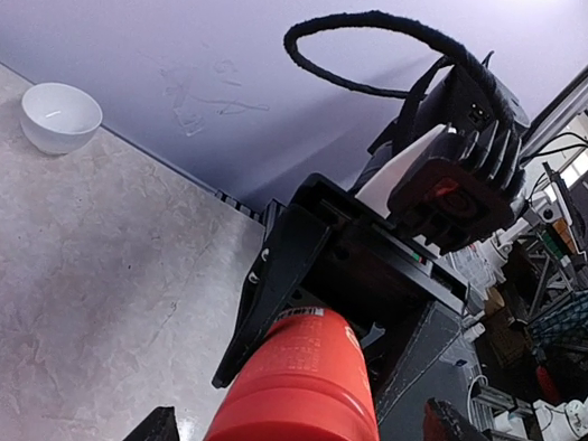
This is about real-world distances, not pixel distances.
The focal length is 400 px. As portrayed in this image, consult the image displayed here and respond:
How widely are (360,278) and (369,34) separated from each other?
0.51 m

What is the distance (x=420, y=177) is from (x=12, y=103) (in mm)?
613

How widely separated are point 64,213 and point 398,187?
1.418ft

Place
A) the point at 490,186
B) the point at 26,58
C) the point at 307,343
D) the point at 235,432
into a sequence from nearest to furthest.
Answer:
1. the point at 235,432
2. the point at 490,186
3. the point at 307,343
4. the point at 26,58

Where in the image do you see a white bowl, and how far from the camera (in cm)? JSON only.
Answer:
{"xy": [62, 115], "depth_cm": 48.6}

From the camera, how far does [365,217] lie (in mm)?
180

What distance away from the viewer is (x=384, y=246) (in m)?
0.17

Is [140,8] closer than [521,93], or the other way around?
[140,8]

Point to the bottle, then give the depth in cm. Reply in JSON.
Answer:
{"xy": [296, 409], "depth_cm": 8.6}

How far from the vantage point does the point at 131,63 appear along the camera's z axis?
601 mm

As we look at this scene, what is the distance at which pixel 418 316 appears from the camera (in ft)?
0.54

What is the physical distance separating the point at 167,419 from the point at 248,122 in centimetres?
61.7

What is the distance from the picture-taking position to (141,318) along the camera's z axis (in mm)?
409

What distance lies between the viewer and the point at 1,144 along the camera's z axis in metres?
0.42

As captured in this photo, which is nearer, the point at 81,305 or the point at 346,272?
the point at 346,272

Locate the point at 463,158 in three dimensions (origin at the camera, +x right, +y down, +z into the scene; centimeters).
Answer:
(4.9, -1.8, 10.7)

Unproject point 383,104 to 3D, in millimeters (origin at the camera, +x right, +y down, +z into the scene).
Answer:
(149, -194, 632)

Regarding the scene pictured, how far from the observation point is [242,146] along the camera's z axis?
68.8 centimetres

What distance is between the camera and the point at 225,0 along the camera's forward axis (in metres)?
0.54
